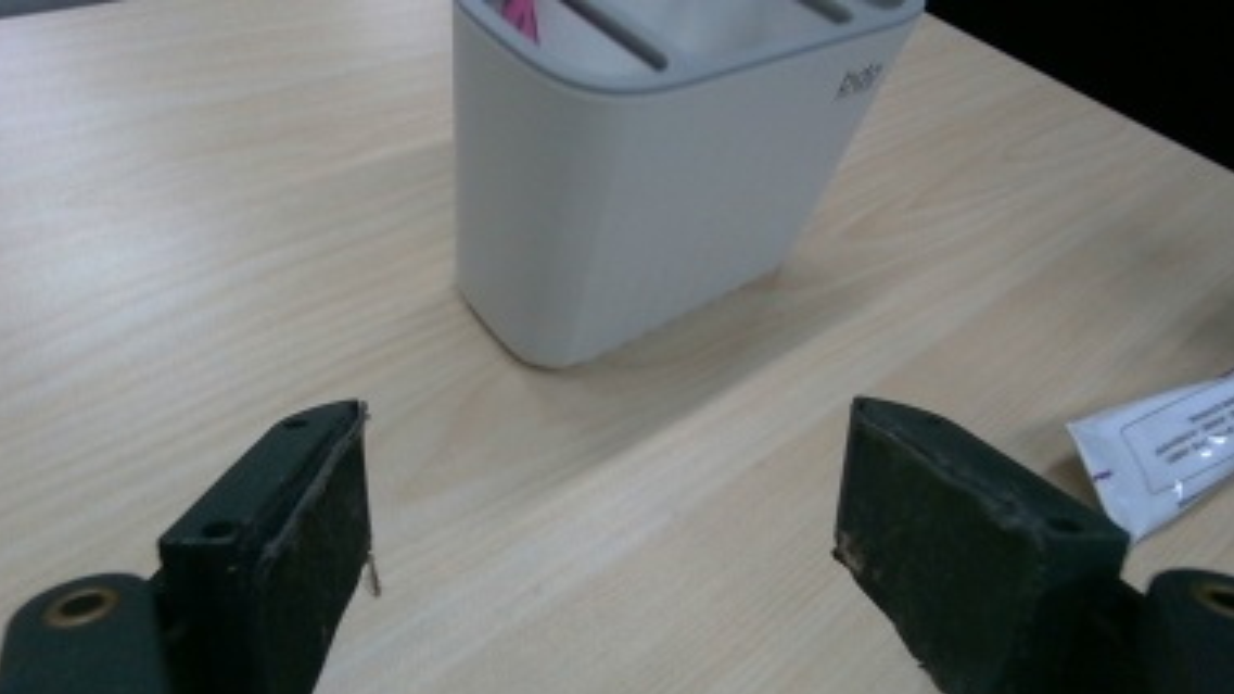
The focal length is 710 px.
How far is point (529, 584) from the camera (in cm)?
20.7
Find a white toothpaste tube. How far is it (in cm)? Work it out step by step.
Pixel: (1157, 444)
Endpoints: (1153, 398), (1188, 503)
Size in the image = sqrt((1188 - 1153)^2 + (503 - 398)^2) = 111 px
Real size: about 3.8 cm
Depth = focal length * real size / size in the image = 710 * 3.8 / 111 = 24.3 cm
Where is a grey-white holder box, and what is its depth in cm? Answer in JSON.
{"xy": [659, 122], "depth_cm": 18.3}
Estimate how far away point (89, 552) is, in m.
0.196
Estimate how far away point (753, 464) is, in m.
0.245
